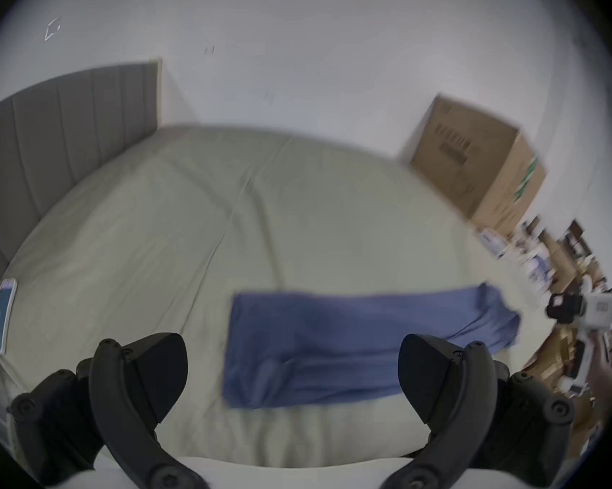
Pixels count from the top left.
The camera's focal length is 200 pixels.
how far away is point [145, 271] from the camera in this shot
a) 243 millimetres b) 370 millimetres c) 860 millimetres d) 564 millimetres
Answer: a
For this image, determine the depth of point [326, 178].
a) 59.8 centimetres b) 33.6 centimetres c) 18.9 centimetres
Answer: a
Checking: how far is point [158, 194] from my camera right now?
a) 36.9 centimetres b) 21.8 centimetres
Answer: a
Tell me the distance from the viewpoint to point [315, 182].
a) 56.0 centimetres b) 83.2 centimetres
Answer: a
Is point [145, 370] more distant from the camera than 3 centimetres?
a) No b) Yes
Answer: b
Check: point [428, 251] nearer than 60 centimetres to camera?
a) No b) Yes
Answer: b
